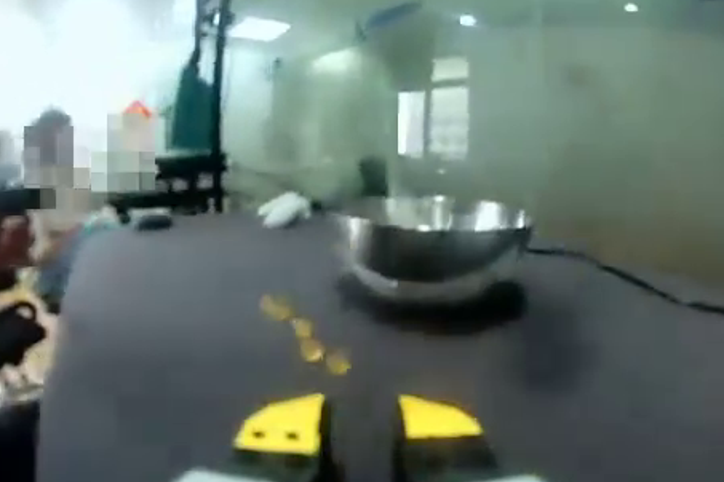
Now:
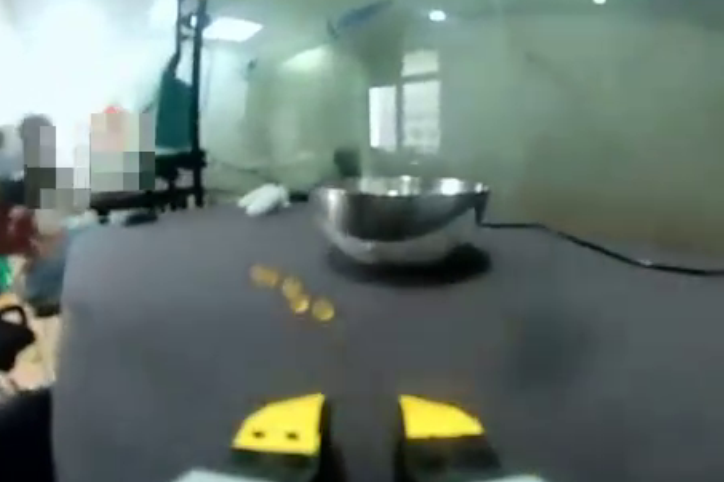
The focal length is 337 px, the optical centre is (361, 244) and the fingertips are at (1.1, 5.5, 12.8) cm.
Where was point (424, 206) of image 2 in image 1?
[460, 243]
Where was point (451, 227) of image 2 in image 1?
[486, 264]
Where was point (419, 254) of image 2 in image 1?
[450, 294]
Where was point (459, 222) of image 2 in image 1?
[500, 262]
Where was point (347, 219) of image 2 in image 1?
[370, 252]
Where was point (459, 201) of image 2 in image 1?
[500, 238]
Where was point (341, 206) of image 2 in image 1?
[363, 237]
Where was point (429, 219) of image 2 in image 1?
[465, 258]
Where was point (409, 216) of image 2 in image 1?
[442, 253]
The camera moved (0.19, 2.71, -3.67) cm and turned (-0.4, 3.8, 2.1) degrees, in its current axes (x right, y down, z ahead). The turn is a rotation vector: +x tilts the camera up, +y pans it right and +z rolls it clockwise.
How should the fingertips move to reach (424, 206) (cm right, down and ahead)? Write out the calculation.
In image 1: (460, 243)
Lens distortion: small
Without the rotation = (460, 243) rotated by (0.4, -3.8, -2.1) degrees = (436, 238)
Parallax in y = 238 - 206 = 32 px
Pixels from centre = 238 - 244 = -6 px
Depth = (focal length × move down - pixels from centre × move ahead) / parallax = (337 × 2.71 - (-6) × (-3.67)) / 32 = (913.27 - 22.02) / 32 = 891.25 / 32 = 27.9 cm
Right of the camera = (x - centre x) × depth / focal length = (424 - 361) × 27.9 / 337 = 5.2 cm
Down from the camera = (y - centre y) × depth / focal length = (206 - 244) × 27.9 / 337 = -3.1 cm
From the fingertips = (right, down, depth) - fingertips = (5.2, -3.1, 27.9) - (1.1, 5.5, 12.8) = (4.1, -8.6, 15.1) cm
Between the fingers? no
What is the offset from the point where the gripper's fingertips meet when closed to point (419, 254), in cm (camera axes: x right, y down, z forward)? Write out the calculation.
In image 1: (450, 294)
Lens distortion: small
Without the rotation = (450, 294) rotated by (0.4, -3.8, -2.1) degrees = (428, 288)
Parallax in y = 288 - 254 = 34 px
Pixels from centre = 288 - 244 = 44 px
Depth = (focal length × move down - pixels from centre × move ahead) / parallax = (337 × 2.71 - 44 × (-3.67)) / 34 = (913.27 - (-161.48)) / 34 = 1074.75 / 34 = 31.6 cm
Right of the camera = (x - centre x) × depth / focal length = (419 - 361) × 31.6 / 337 = 5.4 cm
Down from the camera = (y - centre y) × depth / focal length = (254 - 244) × 31.6 / 337 = 0.9 cm
From the fingertips = (right, down, depth) - fingertips = (5.4, 0.9, 31.6) - (1.1, 5.5, 12.8) = (4.3, -4.6, 18.8) cm
Between the fingers? no
